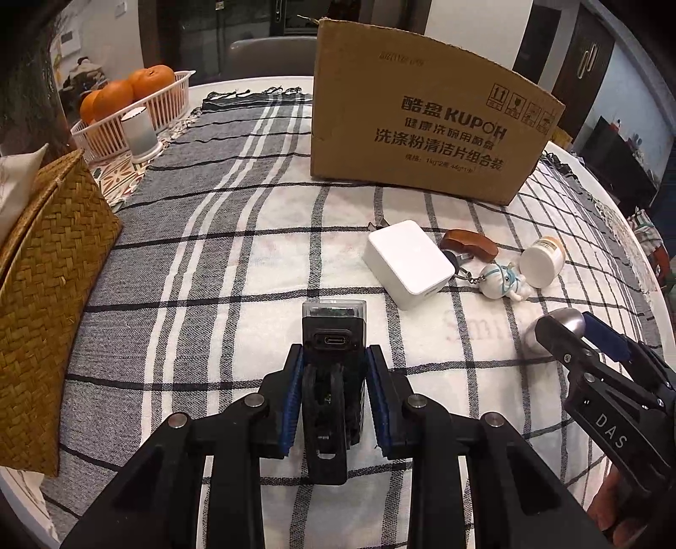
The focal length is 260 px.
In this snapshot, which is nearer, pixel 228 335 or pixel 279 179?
pixel 228 335

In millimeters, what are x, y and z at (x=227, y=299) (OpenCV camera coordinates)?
(-71, 8, 162)

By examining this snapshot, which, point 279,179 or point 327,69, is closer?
point 327,69

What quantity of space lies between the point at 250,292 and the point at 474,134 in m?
0.224

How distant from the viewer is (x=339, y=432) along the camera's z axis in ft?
0.295

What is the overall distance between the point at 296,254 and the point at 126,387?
155 mm

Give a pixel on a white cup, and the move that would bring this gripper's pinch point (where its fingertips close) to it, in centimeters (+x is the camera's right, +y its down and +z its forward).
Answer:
(140, 133), offset (-25.2, -23.4, 9.0)

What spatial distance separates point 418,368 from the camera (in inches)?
5.90

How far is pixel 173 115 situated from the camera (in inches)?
11.79

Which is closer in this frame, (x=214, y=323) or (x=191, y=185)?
(x=214, y=323)

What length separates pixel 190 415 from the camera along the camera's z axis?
0.121 m

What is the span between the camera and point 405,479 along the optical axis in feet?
0.373

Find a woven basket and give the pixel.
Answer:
(47, 287)

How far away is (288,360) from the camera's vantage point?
0.340 ft

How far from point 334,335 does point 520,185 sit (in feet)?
0.877

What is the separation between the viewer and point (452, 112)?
16.0 centimetres

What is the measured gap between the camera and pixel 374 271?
0.593ft

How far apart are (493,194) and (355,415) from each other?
262 mm

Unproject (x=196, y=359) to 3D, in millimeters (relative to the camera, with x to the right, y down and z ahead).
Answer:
(-85, 44, 139)

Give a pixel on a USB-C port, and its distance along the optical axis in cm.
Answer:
(334, 338), 10.8 cm
